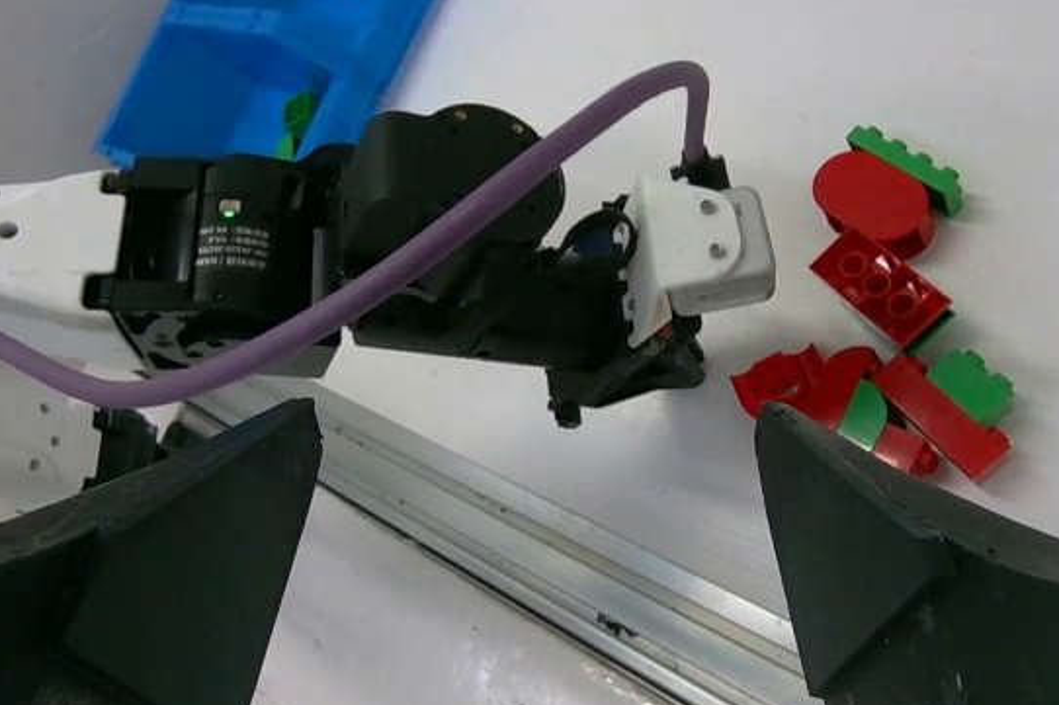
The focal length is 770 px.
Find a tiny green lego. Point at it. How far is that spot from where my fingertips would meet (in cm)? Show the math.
Where the fingertips would meet: pixel (533, 419), depth ≈ 14.9 cm
Tiny green lego: pixel (944, 188), depth ≈ 37.9 cm
Ahead = object depth - fingertip depth = 37.9 - 14.9 = 23.0 cm
Right of the fingertips ≈ 19.5 cm
Down from the fingertips ≈ -8.5 cm
Straight-line distance = √(ahead² + right² + down²) = √(23.0² + 19.5² + (-8.5)²) = 31.3 cm
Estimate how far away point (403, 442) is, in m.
0.558
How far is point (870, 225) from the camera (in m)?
0.391
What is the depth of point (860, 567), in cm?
9.7
